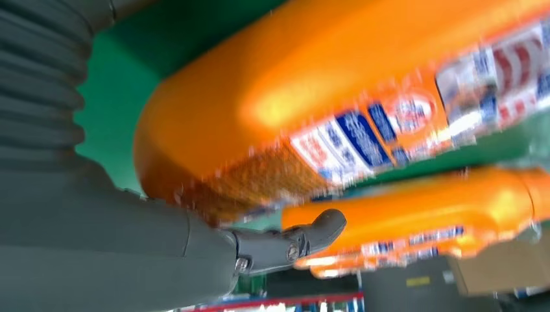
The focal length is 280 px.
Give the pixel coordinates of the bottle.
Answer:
(310, 97)

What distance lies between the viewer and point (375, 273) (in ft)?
3.17

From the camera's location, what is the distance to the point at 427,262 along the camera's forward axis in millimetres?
936

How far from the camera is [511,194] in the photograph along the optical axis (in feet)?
0.87
